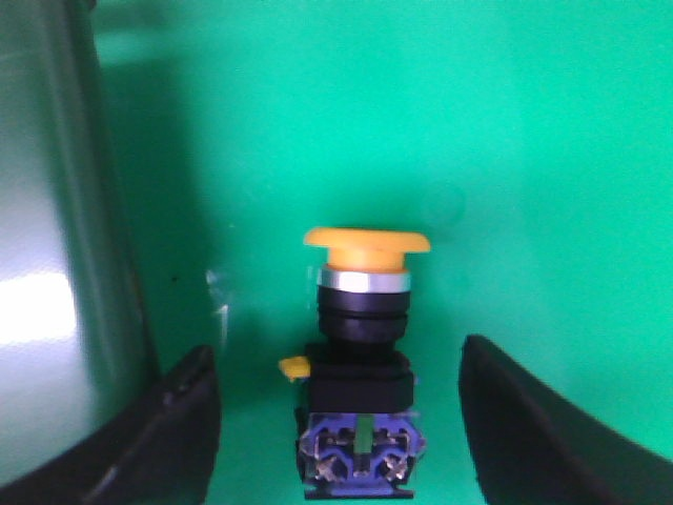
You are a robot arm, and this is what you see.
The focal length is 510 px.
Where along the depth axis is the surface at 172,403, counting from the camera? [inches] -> 3.5 inches
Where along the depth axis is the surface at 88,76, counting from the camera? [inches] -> 4.3 inches
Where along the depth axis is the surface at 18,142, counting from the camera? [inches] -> 4.1 inches
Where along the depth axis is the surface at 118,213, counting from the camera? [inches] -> 4.4 inches
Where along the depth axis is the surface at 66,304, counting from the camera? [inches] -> 4.0 inches
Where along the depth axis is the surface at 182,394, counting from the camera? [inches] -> 3.6 inches
